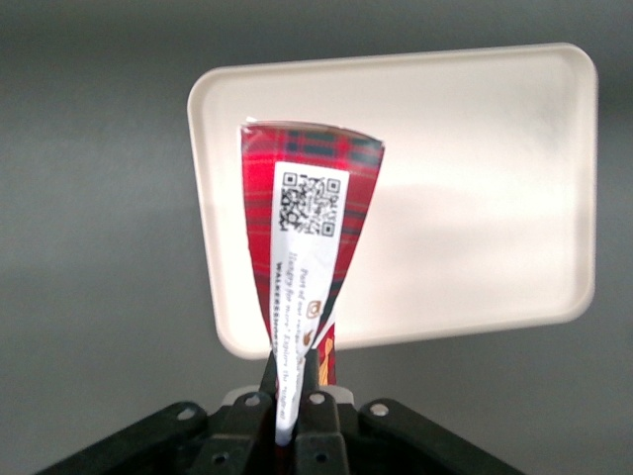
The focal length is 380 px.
Looking through the camera, the red cookie box at pixel x=309, y=228 is about 10cm away.
Taking depth into account, the cream-beige tray at pixel x=475, y=198 and the red cookie box at pixel x=309, y=228 are 31cm apart.
The camera sees the cream-beige tray at pixel x=475, y=198 at a depth of 37cm.
The depth of point x=89, y=177 is 35cm.
Point x=183, y=62 has a depth from the camera of 34cm.
Along the camera's viewing axis, point x=403, y=69 is 35cm out.
The Euclidean distance from point x=265, y=435 to point x=403, y=69 measures 34cm.
Measured from the camera, point x=163, y=248 is 36cm away.
